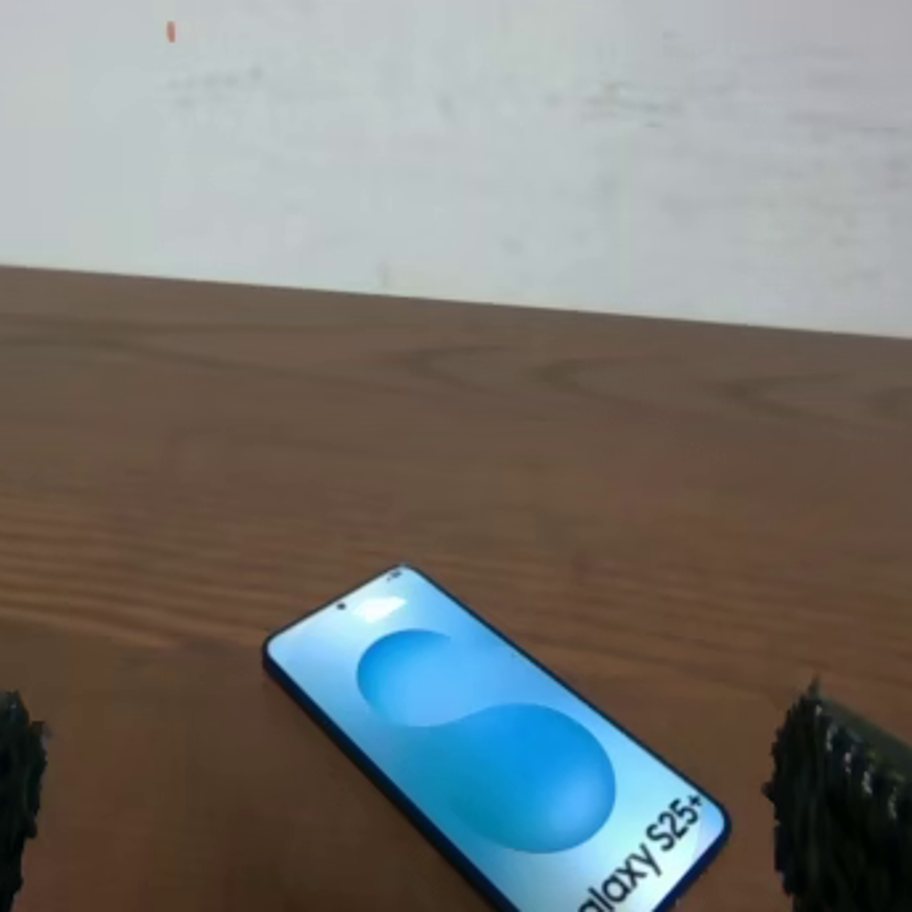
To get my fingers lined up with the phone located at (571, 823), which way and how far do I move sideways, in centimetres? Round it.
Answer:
5 cm right
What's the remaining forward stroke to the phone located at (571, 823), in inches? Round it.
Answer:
4 in
